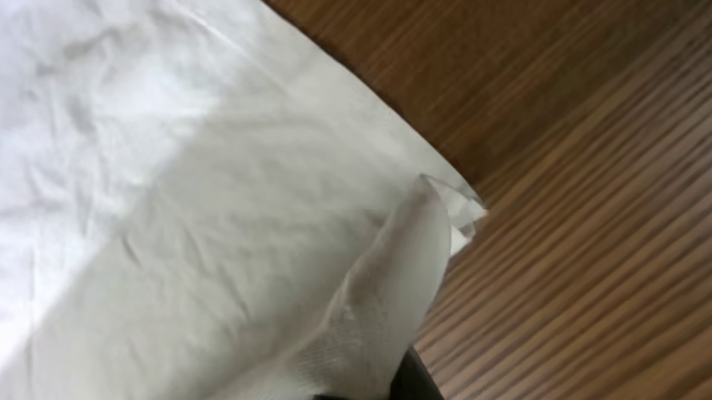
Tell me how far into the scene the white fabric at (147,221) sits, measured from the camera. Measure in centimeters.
25.3 centimeters from the camera.

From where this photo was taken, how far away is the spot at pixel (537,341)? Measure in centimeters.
Estimated at 21.9 centimeters.

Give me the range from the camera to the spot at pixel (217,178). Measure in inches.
Roughly 9.3 inches.

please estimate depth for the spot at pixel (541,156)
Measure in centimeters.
19.8 centimeters, roughly.

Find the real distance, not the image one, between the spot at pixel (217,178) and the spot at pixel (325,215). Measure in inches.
Close to 2.3 inches.

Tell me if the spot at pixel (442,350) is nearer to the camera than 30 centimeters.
yep

